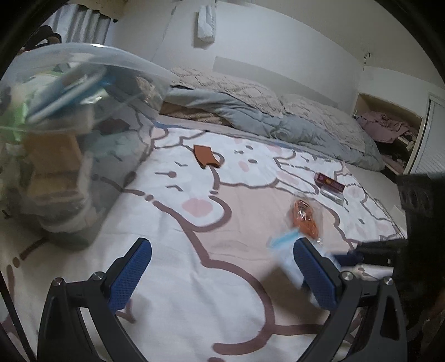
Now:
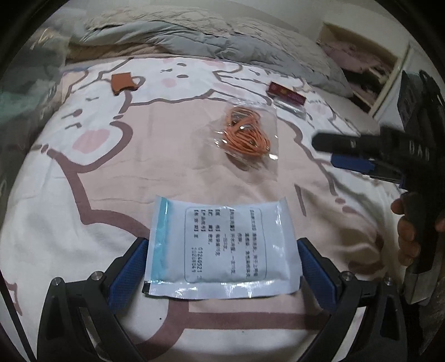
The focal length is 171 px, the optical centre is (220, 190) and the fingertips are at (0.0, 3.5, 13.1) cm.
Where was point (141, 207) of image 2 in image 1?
[246, 262]
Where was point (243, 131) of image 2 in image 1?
[304, 222]
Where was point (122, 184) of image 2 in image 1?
[231, 246]
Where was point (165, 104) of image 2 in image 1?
[247, 189]
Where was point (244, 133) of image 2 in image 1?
[305, 223]
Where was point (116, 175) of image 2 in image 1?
[225, 239]
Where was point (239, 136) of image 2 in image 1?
[302, 225]
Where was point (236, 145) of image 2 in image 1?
[301, 232]
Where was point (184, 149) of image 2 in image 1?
[267, 228]
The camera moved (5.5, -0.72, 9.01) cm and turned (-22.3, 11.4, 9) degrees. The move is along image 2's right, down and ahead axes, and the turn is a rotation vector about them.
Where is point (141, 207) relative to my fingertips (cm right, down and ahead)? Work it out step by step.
Match in image 1: (246, 262)
Lens distortion: too large to triangulate
Depth by eye ≈ 11.3 cm
Right of the camera ≈ -5.6 cm
Down from the camera ≈ 1.2 cm
From the fingertips = (right, down, depth) - fingertips = (-5.6, 1.2, 11.3) - (0.0, 3.5, 13.1) = (-5.6, -2.3, -1.8) cm
Between the fingers? no
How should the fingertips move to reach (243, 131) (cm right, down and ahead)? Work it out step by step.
Match in image 1: (304, 222)
Lens distortion: too large to triangulate
Depth by eye ≈ 17.0 cm
Right of the camera ≈ 2.4 cm
Down from the camera ≈ -6.1 cm
From the fingertips = (right, down, depth) - fingertips = (2.4, -6.1, 17.0) - (0.0, 3.5, 13.1) = (2.4, -9.6, 3.9) cm
Between the fingers? no
